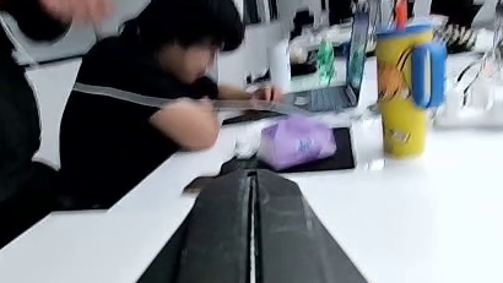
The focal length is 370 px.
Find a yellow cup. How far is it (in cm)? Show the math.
Pixel: (412, 61)
Edge pixels: (409, 26), (416, 154)
Size in pixels = sqrt((416 - 409)^2 + (154 - 26)^2) = 128 px
Real size: about 20.4 cm
Depth = focal length * real size / size in pixels = 370 * 20.4 / 128 = 59.0 cm
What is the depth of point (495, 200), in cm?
45.9
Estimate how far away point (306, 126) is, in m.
0.675
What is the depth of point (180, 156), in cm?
85.9
